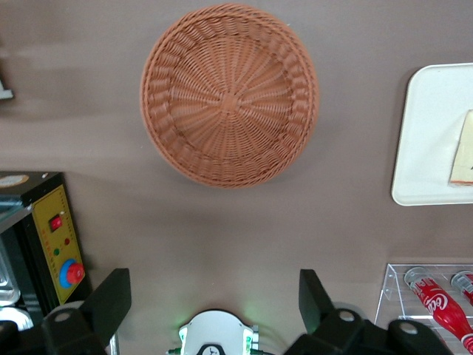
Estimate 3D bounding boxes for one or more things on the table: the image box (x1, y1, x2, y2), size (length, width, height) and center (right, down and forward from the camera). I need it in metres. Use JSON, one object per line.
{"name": "round wicker basket", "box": [140, 4, 319, 188], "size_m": [0.283, 0.279, 0.060], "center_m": [-0.012, -0.127, 0.495]}

